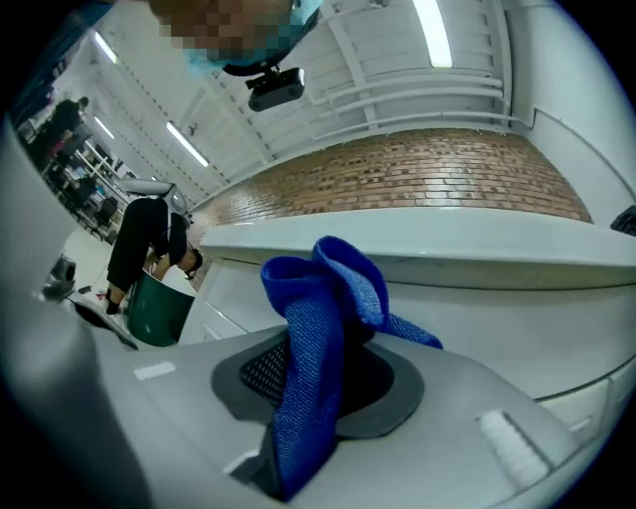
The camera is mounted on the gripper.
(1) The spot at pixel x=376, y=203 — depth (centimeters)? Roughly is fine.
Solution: Looking through the camera, the spot at pixel x=376, y=203 is about 80cm away.
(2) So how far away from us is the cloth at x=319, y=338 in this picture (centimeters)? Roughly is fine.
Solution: The cloth at x=319, y=338 appears at a camera distance of 8cm.
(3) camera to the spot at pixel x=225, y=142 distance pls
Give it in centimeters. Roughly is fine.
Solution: The spot at pixel x=225, y=142 sits 197cm from the camera.
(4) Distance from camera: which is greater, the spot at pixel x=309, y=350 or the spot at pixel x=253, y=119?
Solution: Comparing how far the spot at pixel x=309, y=350 and the spot at pixel x=253, y=119 are from the camera, the farther is the spot at pixel x=253, y=119.
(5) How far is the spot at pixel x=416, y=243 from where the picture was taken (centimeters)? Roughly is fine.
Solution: The spot at pixel x=416, y=243 lies at roughly 9cm from the camera.
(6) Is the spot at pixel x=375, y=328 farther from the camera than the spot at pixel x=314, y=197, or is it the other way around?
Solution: Between the spot at pixel x=375, y=328 and the spot at pixel x=314, y=197, the greater distance from the camera belongs to the spot at pixel x=314, y=197.
